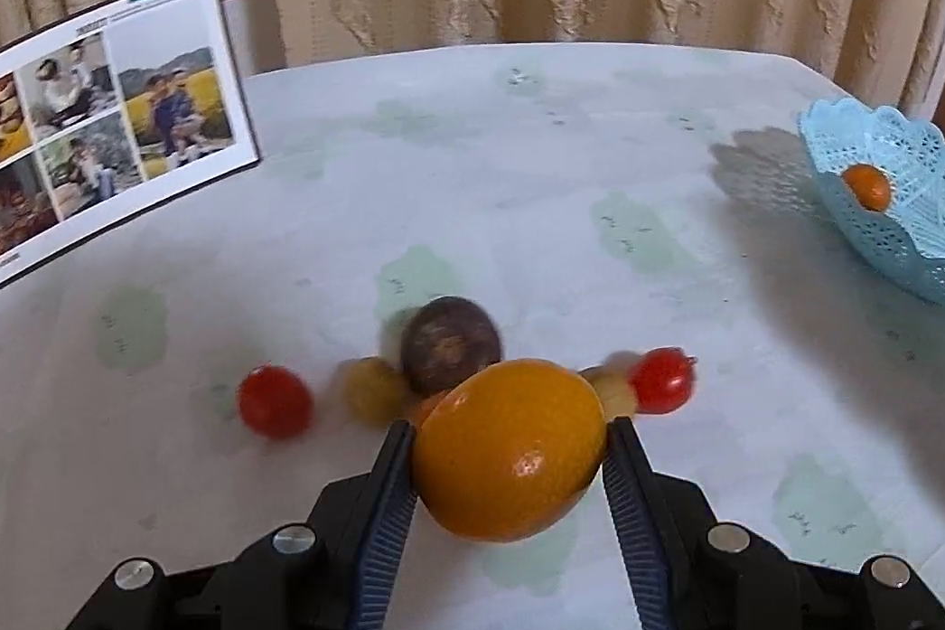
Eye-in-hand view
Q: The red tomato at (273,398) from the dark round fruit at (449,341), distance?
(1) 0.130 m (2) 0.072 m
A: 2
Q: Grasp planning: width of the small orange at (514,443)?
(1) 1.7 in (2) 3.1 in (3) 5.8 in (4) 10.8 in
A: 1
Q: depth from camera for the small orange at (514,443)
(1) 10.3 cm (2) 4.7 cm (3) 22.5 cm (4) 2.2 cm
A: 1
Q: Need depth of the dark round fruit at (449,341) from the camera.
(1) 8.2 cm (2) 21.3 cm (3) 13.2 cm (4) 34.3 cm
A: 2
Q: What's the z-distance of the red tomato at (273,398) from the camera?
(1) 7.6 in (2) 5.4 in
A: 1
